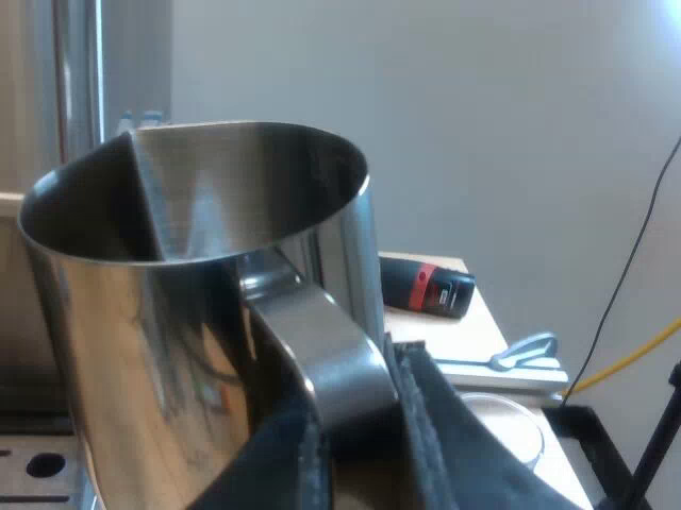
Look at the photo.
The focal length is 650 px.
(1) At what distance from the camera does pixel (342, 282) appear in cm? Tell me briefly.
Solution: Along the camera's viewing axis, pixel (342, 282) is 13.5 centimetres out.
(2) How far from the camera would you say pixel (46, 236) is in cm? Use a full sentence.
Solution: Relative to the camera, pixel (46, 236) sits at a depth of 14.7 centimetres.
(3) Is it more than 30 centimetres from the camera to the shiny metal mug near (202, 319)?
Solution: No
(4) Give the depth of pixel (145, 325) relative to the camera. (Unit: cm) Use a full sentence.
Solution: In this image, the depth of pixel (145, 325) is roughly 11.4 centimetres.
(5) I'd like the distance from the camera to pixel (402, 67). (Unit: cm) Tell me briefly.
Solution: In camera coordinates, pixel (402, 67) has a depth of 108.8 centimetres.
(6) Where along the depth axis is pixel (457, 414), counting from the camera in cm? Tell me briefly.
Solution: The photo places pixel (457, 414) at a depth of 8.6 centimetres.
